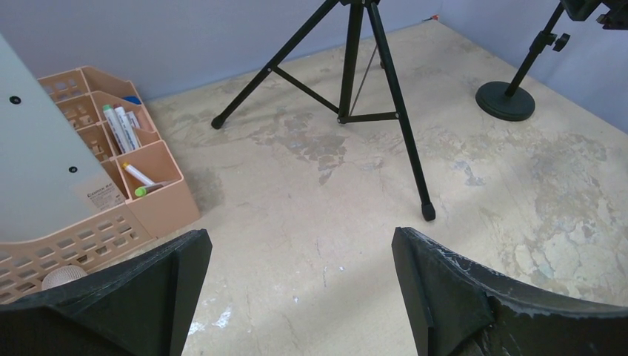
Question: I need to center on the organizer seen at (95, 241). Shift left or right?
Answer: left

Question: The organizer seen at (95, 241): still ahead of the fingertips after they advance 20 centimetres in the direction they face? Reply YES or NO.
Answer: NO

